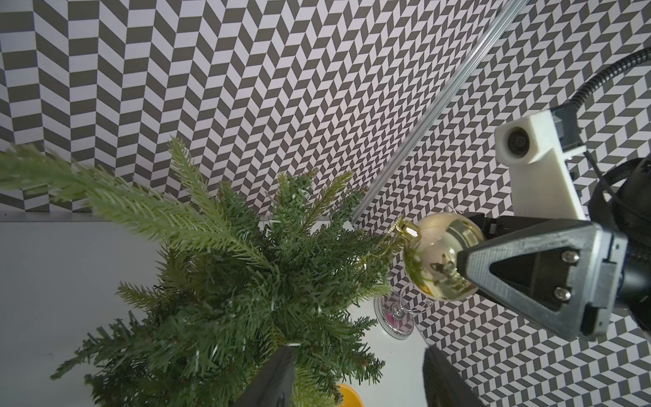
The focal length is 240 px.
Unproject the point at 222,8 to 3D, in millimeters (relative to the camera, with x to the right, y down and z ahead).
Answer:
(-140, -249, 348)

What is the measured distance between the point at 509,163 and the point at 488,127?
573 millimetres

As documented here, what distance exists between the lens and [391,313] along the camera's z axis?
0.683 metres

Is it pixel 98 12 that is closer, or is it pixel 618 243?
pixel 618 243

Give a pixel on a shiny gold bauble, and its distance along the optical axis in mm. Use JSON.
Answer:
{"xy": [436, 260], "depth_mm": 150}

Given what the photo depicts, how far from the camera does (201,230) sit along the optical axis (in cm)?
15.3

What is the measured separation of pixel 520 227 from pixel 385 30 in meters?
0.451

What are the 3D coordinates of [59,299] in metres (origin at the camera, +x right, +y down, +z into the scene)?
(-0.383, 0.130, 0.367)

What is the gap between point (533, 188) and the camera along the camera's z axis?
0.179m

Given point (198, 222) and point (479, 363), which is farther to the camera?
point (479, 363)

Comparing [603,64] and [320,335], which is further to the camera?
[603,64]

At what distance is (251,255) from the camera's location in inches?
7.21

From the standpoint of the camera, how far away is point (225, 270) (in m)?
0.203

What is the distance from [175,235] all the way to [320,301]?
0.098 meters

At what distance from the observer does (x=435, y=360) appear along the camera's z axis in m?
0.074

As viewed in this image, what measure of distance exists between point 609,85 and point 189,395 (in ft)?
2.797

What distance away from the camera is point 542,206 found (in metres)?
0.176

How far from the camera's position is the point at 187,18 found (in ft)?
1.120
